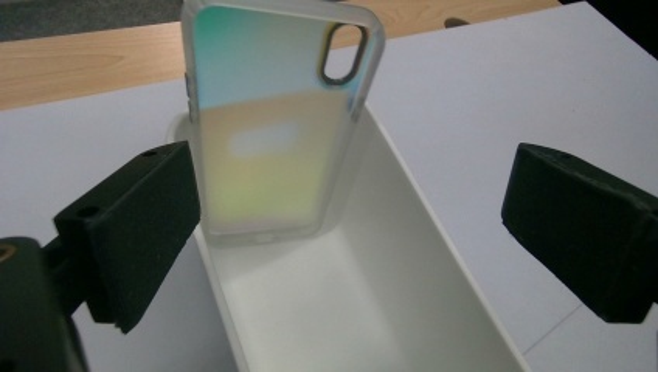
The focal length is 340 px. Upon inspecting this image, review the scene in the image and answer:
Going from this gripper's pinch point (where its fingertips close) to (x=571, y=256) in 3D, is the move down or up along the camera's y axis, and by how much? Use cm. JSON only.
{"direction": "down", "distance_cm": 2.0}

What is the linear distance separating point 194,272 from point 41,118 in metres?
0.156

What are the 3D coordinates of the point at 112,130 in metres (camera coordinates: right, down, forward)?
(-0.154, -0.039, 0.238)

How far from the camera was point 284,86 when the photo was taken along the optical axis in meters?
0.148

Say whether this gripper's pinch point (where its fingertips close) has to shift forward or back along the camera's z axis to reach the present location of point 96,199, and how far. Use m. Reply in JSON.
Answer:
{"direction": "back", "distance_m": 0.043}

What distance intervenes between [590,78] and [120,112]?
1.690 ft

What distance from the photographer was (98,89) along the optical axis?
0.919 feet

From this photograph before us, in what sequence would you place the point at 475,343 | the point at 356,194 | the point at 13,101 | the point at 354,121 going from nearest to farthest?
the point at 475,343 < the point at 354,121 < the point at 356,194 < the point at 13,101

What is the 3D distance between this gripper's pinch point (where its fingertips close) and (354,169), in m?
0.092

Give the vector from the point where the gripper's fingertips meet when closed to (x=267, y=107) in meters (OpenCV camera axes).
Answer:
(-0.033, -0.032, 0.048)

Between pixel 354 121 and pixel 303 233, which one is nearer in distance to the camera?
pixel 354 121

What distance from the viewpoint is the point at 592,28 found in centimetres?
48.5

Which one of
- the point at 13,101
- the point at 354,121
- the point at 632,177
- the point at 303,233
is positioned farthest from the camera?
the point at 632,177

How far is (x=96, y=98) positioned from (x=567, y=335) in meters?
0.382

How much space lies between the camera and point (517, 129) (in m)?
0.336

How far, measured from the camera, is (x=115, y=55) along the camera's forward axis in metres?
0.302

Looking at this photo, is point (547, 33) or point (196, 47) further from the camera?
point (547, 33)

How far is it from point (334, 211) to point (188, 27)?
0.488 feet

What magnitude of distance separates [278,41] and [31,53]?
0.932 ft

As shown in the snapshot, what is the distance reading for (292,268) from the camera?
0.705 feet

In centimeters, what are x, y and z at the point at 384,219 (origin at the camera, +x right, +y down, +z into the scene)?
(3.0, 1.8, 18.4)

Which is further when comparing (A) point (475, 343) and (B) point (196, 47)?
(A) point (475, 343)

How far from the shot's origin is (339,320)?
20.6 cm

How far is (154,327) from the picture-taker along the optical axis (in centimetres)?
18.4

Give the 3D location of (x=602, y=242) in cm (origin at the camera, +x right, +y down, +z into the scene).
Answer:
(5.5, 1.1, 6.7)

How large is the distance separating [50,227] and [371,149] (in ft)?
0.633

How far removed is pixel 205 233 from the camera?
0.687ft
